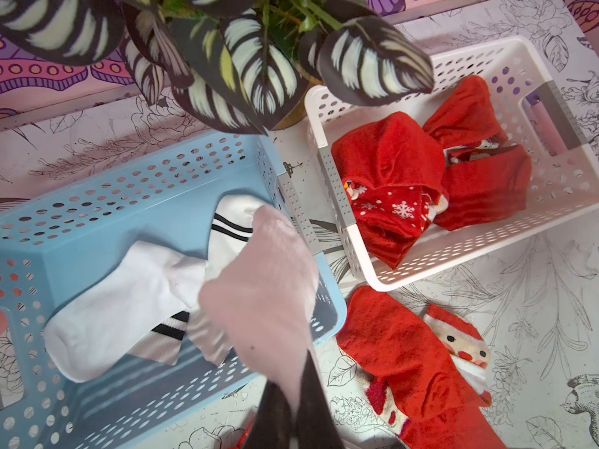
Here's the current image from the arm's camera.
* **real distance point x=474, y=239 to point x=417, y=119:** 17.2 cm
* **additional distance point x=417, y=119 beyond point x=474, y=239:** 5.6 cm
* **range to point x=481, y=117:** 31.9 cm
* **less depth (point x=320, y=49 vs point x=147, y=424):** point x=320, y=49
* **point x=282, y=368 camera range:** 7.1 cm
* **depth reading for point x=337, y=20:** 12.9 cm
